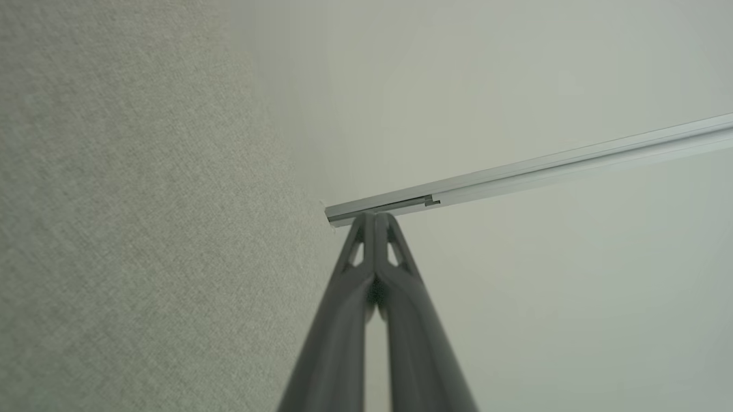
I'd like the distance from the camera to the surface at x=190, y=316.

Approximately 20 centimetres.

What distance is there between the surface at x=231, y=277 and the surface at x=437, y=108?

52 centimetres or so.

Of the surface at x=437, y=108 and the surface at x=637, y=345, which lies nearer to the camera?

The surface at x=437, y=108 is closer.

